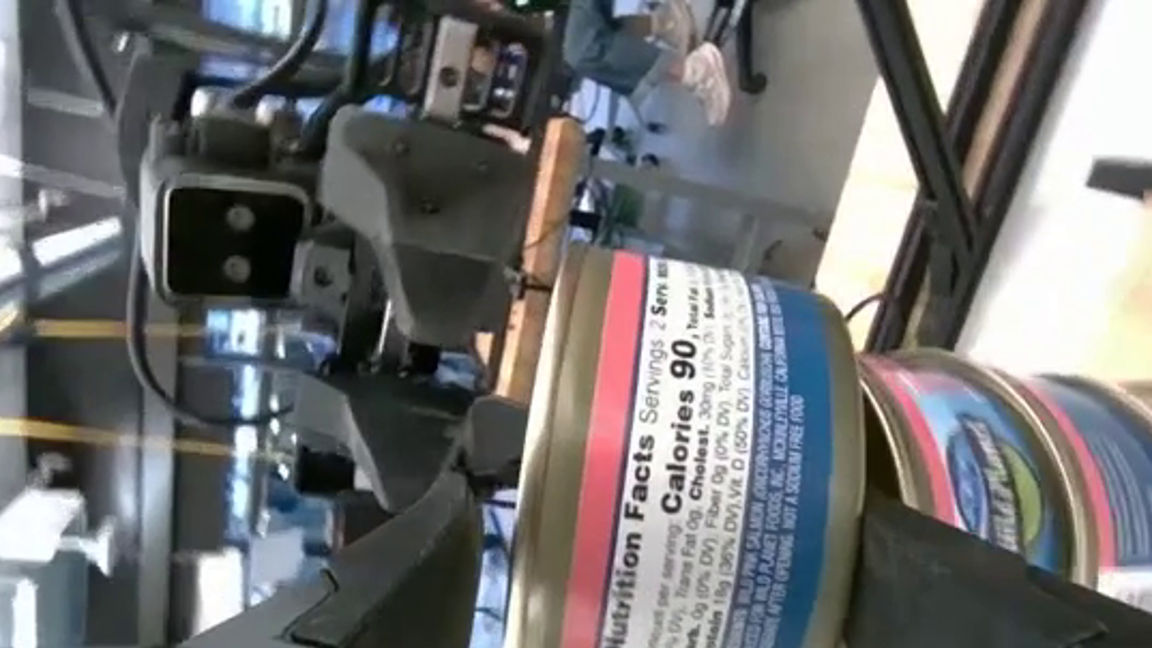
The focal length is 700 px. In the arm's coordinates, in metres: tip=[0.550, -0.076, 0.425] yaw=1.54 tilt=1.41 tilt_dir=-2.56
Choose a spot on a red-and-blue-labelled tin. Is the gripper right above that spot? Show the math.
Red-and-blue-labelled tin: at (975, 470)
Spot straight below the gripper: (1132, 568)
Error right in the picture ≈ 0.010 m, after correcting for the viewing angle (in raw pixels, the point is left of the landing spot)
Error up in the picture ≈ 0.010 m
Picture right, in the arm's axes = (cos(yaw), sin(yaw)) = (cos(1.54), sin(1.54)) = (0.031, 1.000)
Picture up, in the arm's axes = (-sin(yaw), cos(yaw)) = (-1.000, 0.031)
Move = error right × picture right + error up × picture up = 0.010 × (0.031, 1.000) + 0.010 × (-1.000, 0.031) = (-0.010, 0.010) m
Goal = tip + move = (0.550, -0.076) + (-0.010, 0.010) = (0.540, -0.066) m
Distance to move = √((-0.010)² + 0.010²) = 0.014 m
Lined up (within 0.02 m)? 0.014 < 0.02, so yes
